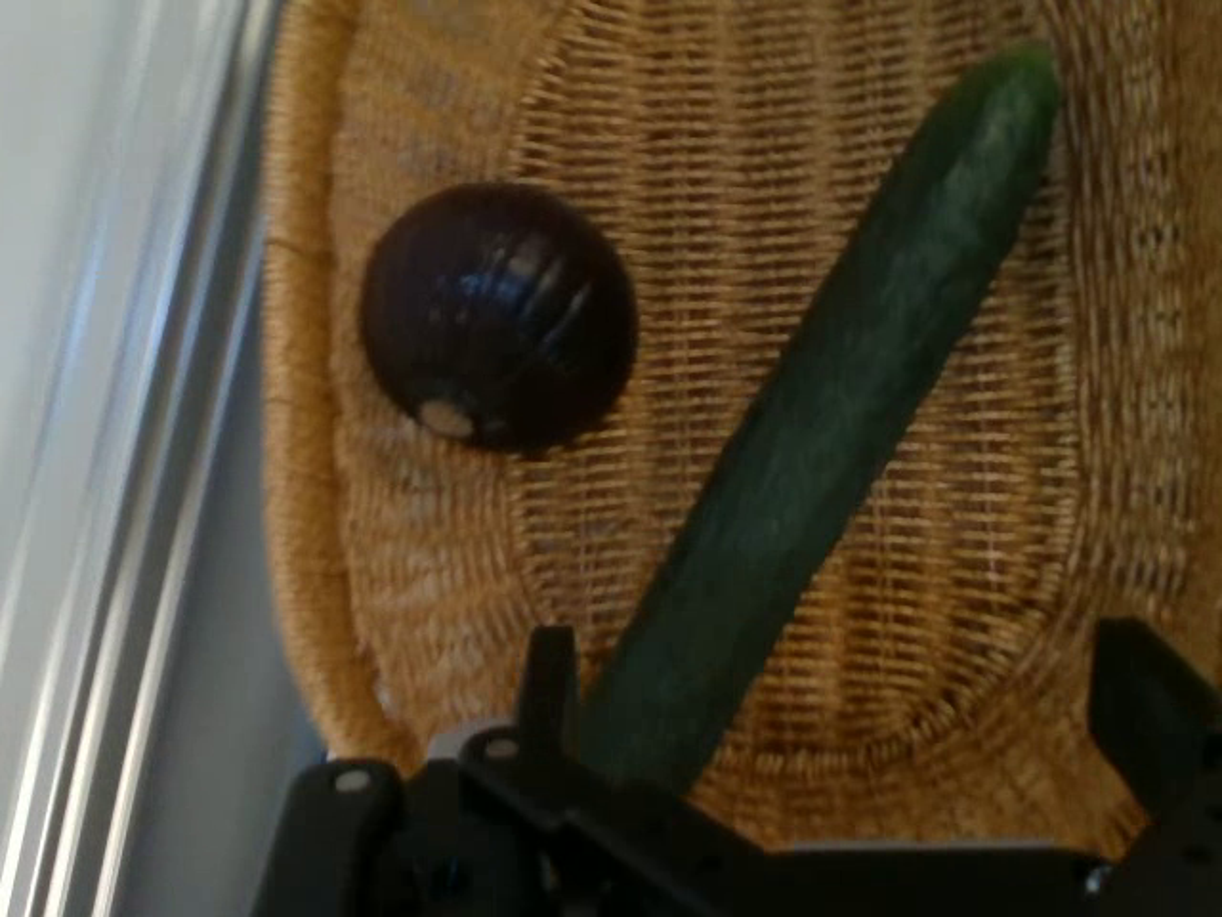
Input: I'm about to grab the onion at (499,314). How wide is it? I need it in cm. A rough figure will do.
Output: 8 centimetres
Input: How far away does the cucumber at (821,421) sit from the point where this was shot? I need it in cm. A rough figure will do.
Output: 29 centimetres
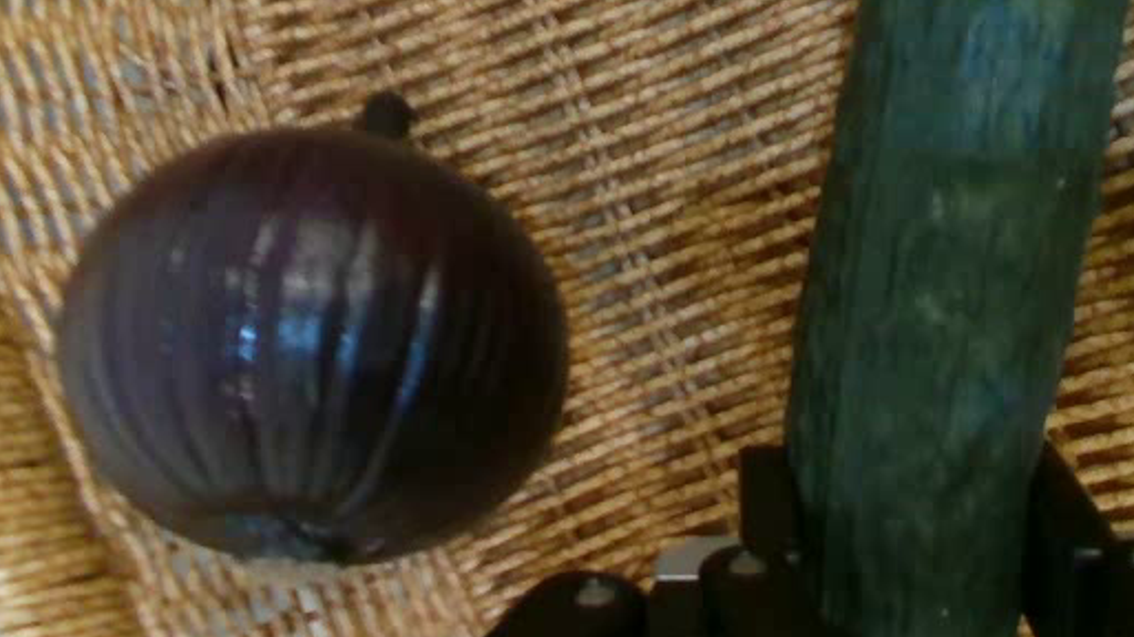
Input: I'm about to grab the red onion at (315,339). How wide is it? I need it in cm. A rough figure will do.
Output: 8 centimetres
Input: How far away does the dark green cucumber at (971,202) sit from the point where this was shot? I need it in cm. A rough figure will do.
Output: 18 centimetres
